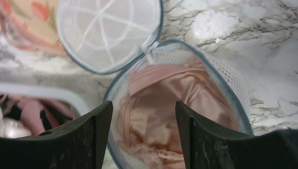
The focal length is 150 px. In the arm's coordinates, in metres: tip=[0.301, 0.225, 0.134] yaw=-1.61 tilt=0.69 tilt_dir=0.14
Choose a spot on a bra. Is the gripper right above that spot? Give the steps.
Bra: at (165, 102)
Where the gripper would land: (147, 96)
Error right in the picture ≈ 0.020 m
Error up in the picture ≈ -0.006 m
Picture right, in the arm's axes = (cos(yaw), sin(yaw)) = (cos(-1.61), sin(-1.61)) = (-0.039, -0.999)
Picture up, in the arm's axes = (-sin(yaw), cos(yaw)) = (0.999, -0.039)
Move = error right · picture right + error up · picture up = 0.020 · (-0.039, -0.999) + (-0.006) · (0.999, -0.039) = (-0.007, -0.020) m
New position = tip + move = (0.301, 0.225) + (-0.007, -0.020) = (0.294, 0.205) m
Distance to move = √((-0.007)² + (-0.020)²) = 0.021 m
Lined up (within 0.02 m)? 0.021 ≥ 0.02, so no
